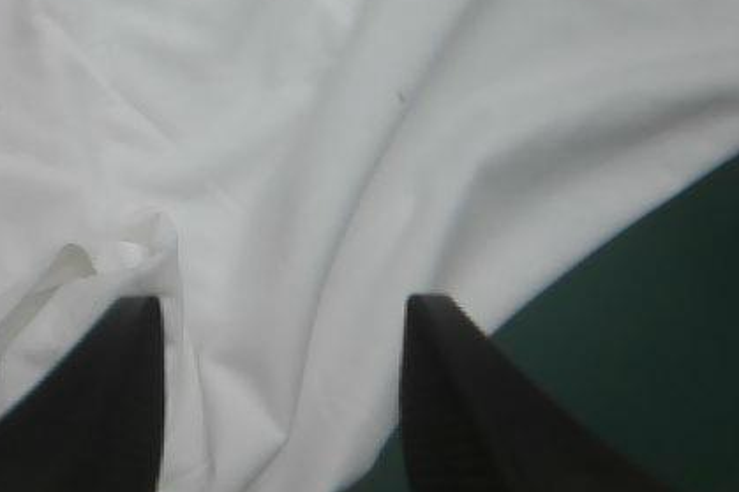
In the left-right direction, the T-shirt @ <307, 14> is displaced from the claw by 1.2 cm right.
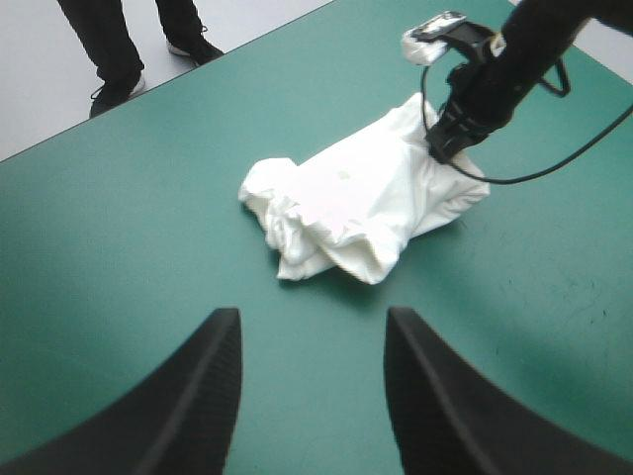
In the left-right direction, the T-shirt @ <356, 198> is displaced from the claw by 4.7 cm right.
